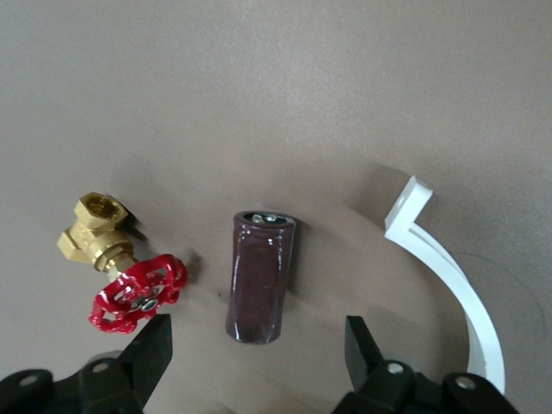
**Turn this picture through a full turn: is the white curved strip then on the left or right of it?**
right

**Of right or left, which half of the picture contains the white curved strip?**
right

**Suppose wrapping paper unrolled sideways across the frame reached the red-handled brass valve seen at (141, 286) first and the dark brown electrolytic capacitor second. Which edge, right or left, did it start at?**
left

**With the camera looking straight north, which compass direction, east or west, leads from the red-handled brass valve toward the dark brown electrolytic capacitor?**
east

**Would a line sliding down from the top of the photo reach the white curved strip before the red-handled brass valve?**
no

